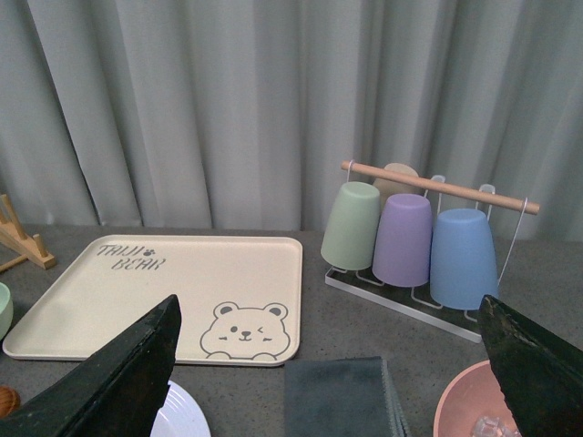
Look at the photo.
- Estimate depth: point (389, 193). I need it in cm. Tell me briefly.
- Maybe 51.9 cm.
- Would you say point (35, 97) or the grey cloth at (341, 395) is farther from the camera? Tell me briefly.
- Point (35, 97) is more distant.
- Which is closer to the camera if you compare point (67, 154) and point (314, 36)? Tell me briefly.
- The closer one is point (314, 36).
